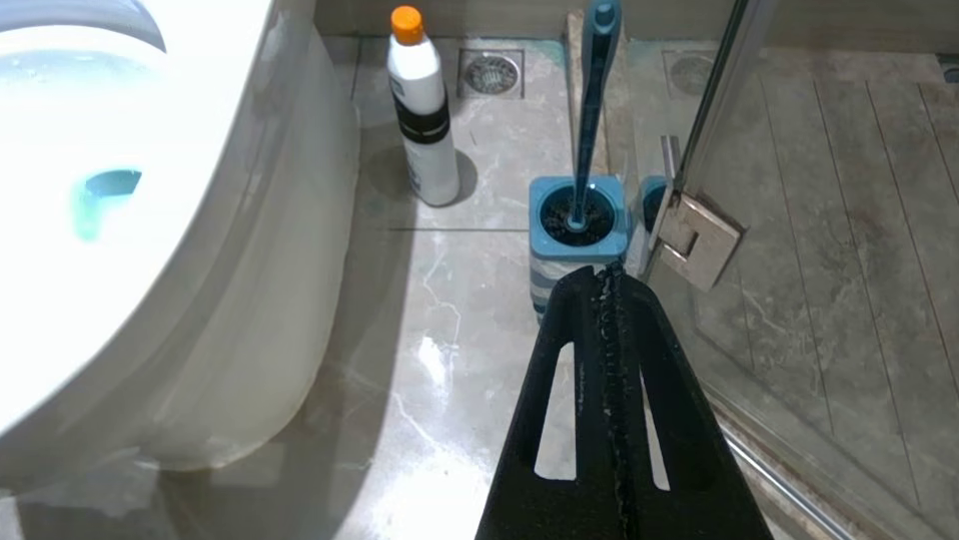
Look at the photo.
Prompt: Moving your eyes upward from the bottom of the picture, which do you hit first: the bottle @ 416,81 or the metal hinge?
Response: the metal hinge

Prompt: Which side edge of the image, left or right, would the metal hinge reach if pushed sideways along the longest route out?
Response: left

Prompt: Which is nearer to bumping into the bottom border of the picture: the bottle @ 416,81 or the metal hinge?
Response: the metal hinge

Prompt: Which way would a fan aimed from the bottle @ 416,81 at the metal hinge push the air, right or left as seen by the camera?
Response: right

